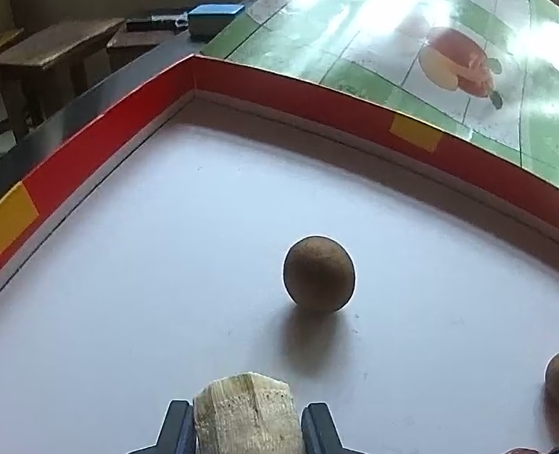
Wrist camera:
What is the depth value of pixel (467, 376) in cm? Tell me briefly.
14.4 cm, roughly.
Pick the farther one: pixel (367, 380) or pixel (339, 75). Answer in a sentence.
Pixel (339, 75) is farther.
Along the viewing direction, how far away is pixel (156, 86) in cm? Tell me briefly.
Roughly 21.3 cm from the viewpoint.
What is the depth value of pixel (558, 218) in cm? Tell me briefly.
19.9 cm from the camera.
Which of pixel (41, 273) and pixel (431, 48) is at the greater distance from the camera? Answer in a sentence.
My answer is pixel (431, 48).
